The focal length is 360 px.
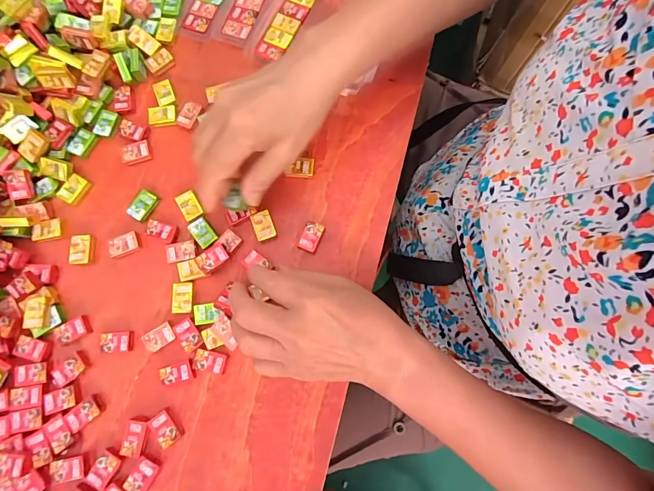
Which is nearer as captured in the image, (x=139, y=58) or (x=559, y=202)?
(x=559, y=202)

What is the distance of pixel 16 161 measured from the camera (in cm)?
32.0

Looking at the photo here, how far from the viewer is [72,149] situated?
1.090ft

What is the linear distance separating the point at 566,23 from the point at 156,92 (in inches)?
13.23

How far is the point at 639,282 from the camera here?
0.164 meters

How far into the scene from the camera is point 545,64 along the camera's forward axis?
240mm

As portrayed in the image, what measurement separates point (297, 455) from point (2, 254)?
0.968 feet

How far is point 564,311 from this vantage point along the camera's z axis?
0.657ft

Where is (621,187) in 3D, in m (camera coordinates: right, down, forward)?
(0.148, -0.029, 0.182)

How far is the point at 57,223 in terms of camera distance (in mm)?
320

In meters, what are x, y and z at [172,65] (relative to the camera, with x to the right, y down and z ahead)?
(-0.152, -0.176, 0.354)

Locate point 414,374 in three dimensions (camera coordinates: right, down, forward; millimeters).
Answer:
(60, 88, 246)

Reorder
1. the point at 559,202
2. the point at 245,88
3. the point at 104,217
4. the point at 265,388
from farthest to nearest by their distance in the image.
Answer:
the point at 104,217, the point at 265,388, the point at 245,88, the point at 559,202

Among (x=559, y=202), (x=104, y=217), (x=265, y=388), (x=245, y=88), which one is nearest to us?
(x=559, y=202)

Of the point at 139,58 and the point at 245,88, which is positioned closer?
the point at 245,88

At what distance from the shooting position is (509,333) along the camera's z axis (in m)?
0.239

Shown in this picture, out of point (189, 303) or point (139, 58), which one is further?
point (139, 58)

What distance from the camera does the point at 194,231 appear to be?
0.314 metres

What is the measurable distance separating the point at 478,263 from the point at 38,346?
36.2cm

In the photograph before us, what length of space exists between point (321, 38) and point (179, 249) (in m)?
0.202

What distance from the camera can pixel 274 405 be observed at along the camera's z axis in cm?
29.1

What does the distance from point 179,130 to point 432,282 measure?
0.278 m

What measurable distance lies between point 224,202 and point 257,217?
3.2 cm
